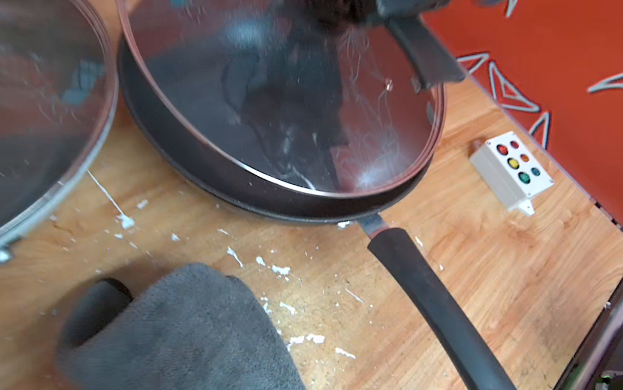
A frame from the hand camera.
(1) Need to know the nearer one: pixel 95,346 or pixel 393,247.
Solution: pixel 95,346
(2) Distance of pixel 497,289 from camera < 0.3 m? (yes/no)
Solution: no
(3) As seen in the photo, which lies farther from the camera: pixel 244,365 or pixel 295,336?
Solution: pixel 295,336
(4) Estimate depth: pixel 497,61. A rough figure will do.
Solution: 0.66 m
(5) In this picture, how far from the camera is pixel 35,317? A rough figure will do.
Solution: 0.27 m
